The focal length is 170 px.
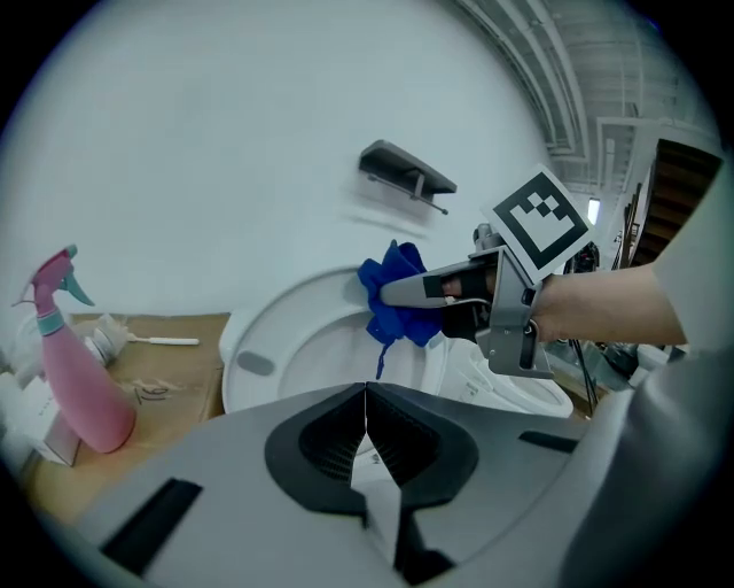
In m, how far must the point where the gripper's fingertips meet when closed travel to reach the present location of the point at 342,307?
0.105

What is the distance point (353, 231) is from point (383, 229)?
0.315ft

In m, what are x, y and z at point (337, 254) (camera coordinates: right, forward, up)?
(-0.075, 0.447, 0.109)

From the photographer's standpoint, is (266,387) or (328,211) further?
(328,211)

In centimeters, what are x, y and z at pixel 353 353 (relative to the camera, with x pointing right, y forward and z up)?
(-1.7, 23.0, -7.8)

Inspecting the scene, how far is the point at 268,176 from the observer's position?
0.314 m

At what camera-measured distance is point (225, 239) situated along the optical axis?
31.3 centimetres

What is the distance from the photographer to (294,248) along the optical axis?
1.284 feet

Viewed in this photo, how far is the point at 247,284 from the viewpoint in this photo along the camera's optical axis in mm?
363

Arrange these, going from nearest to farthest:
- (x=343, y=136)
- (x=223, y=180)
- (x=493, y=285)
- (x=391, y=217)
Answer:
1. (x=493, y=285)
2. (x=223, y=180)
3. (x=343, y=136)
4. (x=391, y=217)

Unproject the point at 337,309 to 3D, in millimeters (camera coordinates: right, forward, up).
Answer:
(-33, 198, -16)

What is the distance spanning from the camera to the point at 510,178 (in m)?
0.781

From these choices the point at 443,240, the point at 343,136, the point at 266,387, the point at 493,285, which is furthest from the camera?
the point at 443,240

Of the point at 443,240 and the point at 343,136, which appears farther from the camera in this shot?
the point at 443,240

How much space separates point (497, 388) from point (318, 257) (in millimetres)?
831

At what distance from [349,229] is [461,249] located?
52.8 centimetres

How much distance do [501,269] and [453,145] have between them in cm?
74.7

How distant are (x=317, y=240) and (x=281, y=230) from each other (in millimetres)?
89

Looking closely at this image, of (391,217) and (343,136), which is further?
(391,217)

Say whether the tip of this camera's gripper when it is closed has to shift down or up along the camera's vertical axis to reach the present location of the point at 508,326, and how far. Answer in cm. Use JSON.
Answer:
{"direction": "up", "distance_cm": 3.1}

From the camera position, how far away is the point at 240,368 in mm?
154

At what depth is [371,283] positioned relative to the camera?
0.188m

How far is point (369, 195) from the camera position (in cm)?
43.8

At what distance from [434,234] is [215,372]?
70.3cm

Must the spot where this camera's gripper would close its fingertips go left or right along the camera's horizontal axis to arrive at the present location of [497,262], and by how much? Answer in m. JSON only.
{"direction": "right", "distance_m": 0.085}

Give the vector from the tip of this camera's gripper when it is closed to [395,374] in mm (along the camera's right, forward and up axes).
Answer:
(41, 163, -79)

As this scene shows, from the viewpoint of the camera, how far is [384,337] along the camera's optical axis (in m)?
0.190
